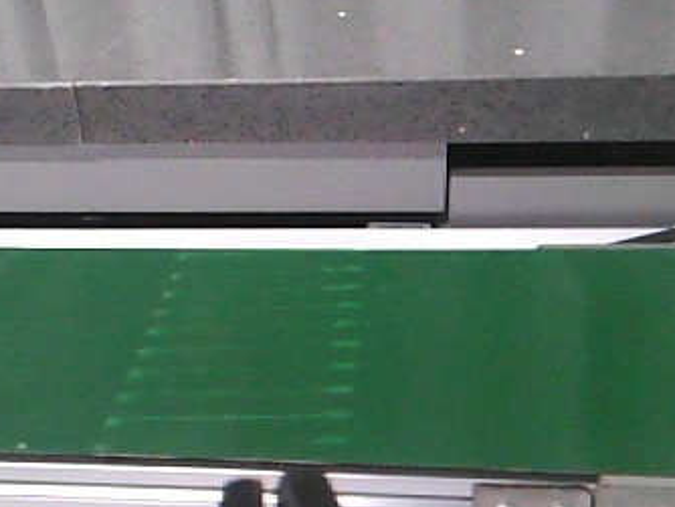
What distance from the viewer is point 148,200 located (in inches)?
25.53

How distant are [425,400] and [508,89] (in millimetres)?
291

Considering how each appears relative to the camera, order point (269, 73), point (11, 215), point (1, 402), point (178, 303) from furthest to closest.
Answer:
point (11, 215) → point (269, 73) → point (178, 303) → point (1, 402)

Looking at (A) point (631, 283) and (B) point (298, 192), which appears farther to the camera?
(B) point (298, 192)

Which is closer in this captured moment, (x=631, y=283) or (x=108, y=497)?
(x=108, y=497)

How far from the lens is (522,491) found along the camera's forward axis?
0.296 meters

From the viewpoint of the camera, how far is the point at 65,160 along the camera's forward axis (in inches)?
25.18

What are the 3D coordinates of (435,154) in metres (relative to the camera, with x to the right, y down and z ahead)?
(0.060, -0.061, 0.616)

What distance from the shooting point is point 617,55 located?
0.607 metres

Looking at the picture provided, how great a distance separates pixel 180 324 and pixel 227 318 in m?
0.018

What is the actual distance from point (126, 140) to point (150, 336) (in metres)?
0.262

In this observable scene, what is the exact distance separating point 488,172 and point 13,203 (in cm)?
31.4

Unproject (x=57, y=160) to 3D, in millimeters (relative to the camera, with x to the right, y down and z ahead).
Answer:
(-183, -61, 640)

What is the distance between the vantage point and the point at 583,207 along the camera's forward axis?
623 millimetres

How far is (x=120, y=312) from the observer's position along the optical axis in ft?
1.302

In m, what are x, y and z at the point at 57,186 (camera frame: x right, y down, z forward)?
(-0.186, -0.044, 0.649)

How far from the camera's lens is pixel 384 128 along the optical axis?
595 millimetres

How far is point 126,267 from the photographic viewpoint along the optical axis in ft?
1.415

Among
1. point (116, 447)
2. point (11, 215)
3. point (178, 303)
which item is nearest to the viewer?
point (116, 447)

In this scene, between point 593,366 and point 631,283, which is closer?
point 593,366

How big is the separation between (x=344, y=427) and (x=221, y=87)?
12.59 inches

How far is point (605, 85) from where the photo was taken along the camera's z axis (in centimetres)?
57.2

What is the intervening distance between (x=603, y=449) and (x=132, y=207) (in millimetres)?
418
